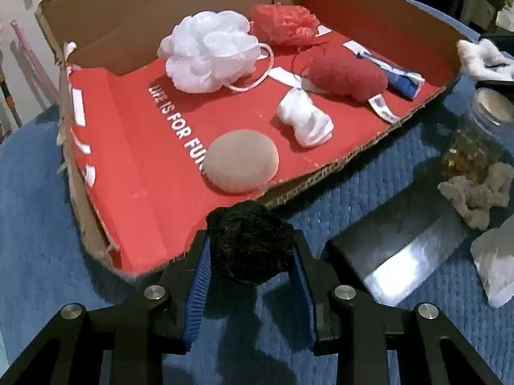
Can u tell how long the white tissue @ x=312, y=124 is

around 1.9 inches

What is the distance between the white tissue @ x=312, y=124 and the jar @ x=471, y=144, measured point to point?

About 4.9 inches apart.

